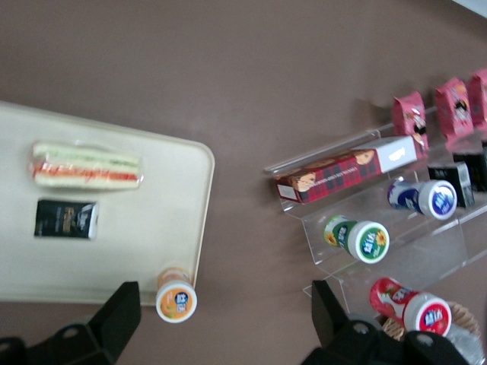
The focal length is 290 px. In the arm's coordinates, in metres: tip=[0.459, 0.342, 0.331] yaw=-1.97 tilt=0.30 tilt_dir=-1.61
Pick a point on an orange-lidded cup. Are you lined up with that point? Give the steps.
Orange-lidded cup: at (176, 299)
Spot straight below the gripper: (185, 211)
Error right in the picture: about -0.021 m
Error up in the picture: about -0.111 m
Picture right, in the arm's axes = (cos(yaw), sin(yaw)) = (cos(-1.97), sin(-1.97)) = (-0.389, -0.921)
Picture up, in the arm's axes = (-sin(yaw), cos(yaw)) = (0.921, -0.389)
Move = error right * picture right + error up * picture up = -0.021 * (-0.389, -0.921) + (-0.111) * (0.921, -0.389) = (-0.094, 0.063) m
Target = tip + move = (0.459, 0.342) + (-0.094, 0.063) = (0.365, 0.405) m
Distance to move = sqrt((-0.094)^2 + 0.063^2) = 0.113 m
Lined up (within 0.02 m)? 0.113 >= 0.02, so no
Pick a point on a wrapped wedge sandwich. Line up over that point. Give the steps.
Wrapped wedge sandwich: at (86, 165)
Spot straight below the gripper: (185, 211)
Error right in the picture: about -0.129 m
Error up in the picture: about 0.075 m
Picture right, in the arm's axes = (cos(yaw), sin(yaw)) = (cos(-1.97), sin(-1.97)) = (-0.389, -0.921)
Picture up, in the arm's axes = (-sin(yaw), cos(yaw)) = (0.921, -0.389)
Move = error right * picture right + error up * picture up = -0.129 * (-0.389, -0.921) + 0.075 * (0.921, -0.389) = (0.119, 0.090) m
Target = tip + move = (0.459, 0.342) + (0.119, 0.090) = (0.578, 0.432) m
Distance to move = sqrt(0.119^2 + 0.090^2) = 0.149 m
Lined up to begin with (within 0.02 m)? 0.149 >= 0.02, so no
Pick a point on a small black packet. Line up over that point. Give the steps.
Small black packet: at (67, 219)
Spot straight below the gripper: (185, 211)
Error right in the picture: about -0.166 m
Error up in the picture: about 0.002 m
Picture right, in the arm's axes = (cos(yaw), sin(yaw)) = (cos(-1.97), sin(-1.97)) = (-0.389, -0.921)
Picture up, in the arm's axes = (-sin(yaw), cos(yaw)) = (0.921, -0.389)
Move = error right * picture right + error up * picture up = -0.166 * (-0.389, -0.921) + 0.002 * (0.921, -0.389) = (0.066, 0.152) m
Target = tip + move = (0.459, 0.342) + (0.066, 0.152) = (0.525, 0.494) m
Distance to move = sqrt(0.066^2 + 0.152^2) = 0.166 m
Lined up to begin with (within 0.02 m)? 0.166 >= 0.02, so no
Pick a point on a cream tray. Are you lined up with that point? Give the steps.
Cream tray: at (144, 228)
Spot straight below the gripper: (185, 211)
Error right in the picture: about -0.064 m
Error up in the picture: about -0.024 m
Picture right, in the arm's axes = (cos(yaw), sin(yaw)) = (cos(-1.97), sin(-1.97)) = (-0.389, -0.921)
Picture up, in the arm's axes = (-sin(yaw), cos(yaw)) = (0.921, -0.389)
Move = error right * picture right + error up * picture up = -0.064 * (-0.389, -0.921) + (-0.024) * (0.921, -0.389) = (0.003, 0.068) m
Target = tip + move = (0.459, 0.342) + (0.003, 0.068) = (0.462, 0.410) m
Distance to move = sqrt(0.003^2 + 0.068^2) = 0.068 m
Lined up (within 0.02 m)? 0.068 >= 0.02, so no
